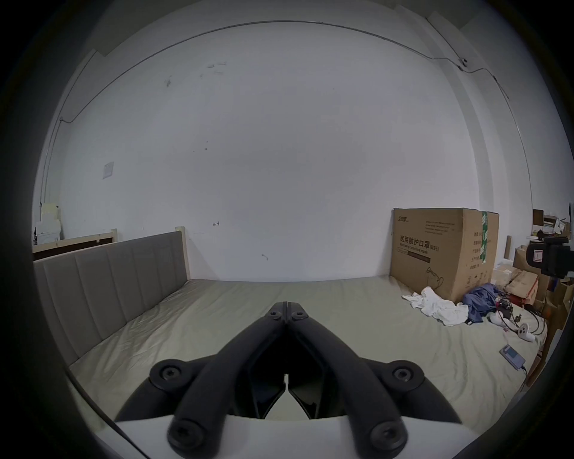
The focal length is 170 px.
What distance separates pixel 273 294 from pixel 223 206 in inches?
25.58

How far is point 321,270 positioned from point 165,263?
99.6 cm

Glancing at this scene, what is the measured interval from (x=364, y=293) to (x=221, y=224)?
99.7 cm

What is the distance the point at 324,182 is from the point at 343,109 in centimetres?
61.1

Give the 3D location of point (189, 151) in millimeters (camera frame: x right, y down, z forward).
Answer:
(-726, -586, 1038)

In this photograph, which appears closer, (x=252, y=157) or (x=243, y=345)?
(x=243, y=345)

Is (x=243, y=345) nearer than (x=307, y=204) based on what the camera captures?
Yes

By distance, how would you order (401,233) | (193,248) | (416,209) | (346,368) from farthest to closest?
(193,248)
(401,233)
(416,209)
(346,368)

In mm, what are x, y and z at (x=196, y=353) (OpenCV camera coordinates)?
(-301, 408, 412)

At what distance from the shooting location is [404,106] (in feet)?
3.199

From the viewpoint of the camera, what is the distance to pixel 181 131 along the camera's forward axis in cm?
102.0

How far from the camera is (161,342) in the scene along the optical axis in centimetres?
41.1

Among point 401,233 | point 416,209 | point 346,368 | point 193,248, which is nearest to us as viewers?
point 346,368

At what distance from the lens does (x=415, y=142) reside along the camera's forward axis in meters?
1.011

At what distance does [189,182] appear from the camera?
1060 millimetres

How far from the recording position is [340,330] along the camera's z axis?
56.6 centimetres

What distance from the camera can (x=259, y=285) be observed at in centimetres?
103.2

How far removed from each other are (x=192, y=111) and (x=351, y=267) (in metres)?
1.728

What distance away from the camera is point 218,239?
110.0cm

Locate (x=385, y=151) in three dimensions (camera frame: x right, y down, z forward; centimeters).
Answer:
(72.8, -58.6, 103.2)

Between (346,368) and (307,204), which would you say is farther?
(307,204)

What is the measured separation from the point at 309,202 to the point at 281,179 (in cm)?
23.6

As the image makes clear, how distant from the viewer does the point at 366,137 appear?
1.025 metres
